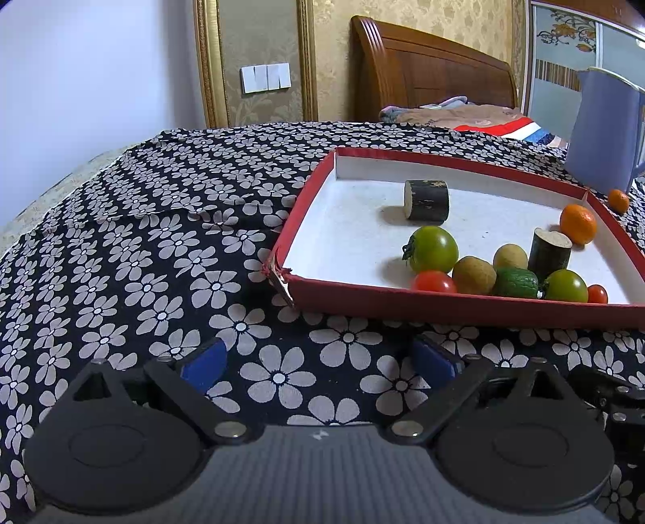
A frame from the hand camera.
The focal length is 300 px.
| nearer item, the bed headboard at (x=431, y=76) vs the red tray at (x=443, y=308) | the red tray |
| the point at (x=273, y=443) camera depth | 2.2 inches |
| lens-to-point at (x=171, y=136) distance | 21.1 inches |
| the point at (x=185, y=35) depth (from camera) | 26.1 inches |
